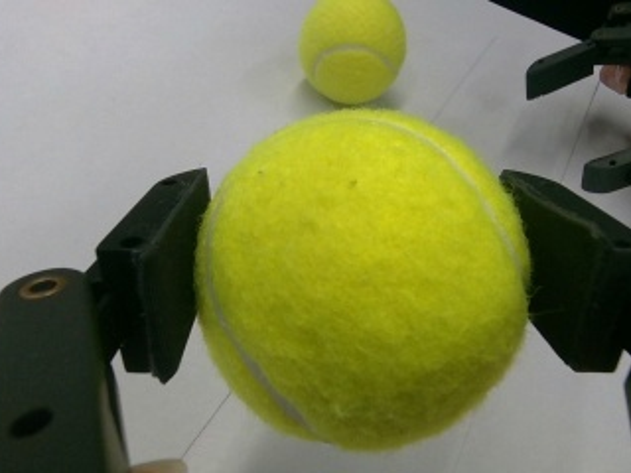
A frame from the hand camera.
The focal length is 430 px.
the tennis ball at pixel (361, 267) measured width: 6.6 cm
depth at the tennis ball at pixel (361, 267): 7.1 cm
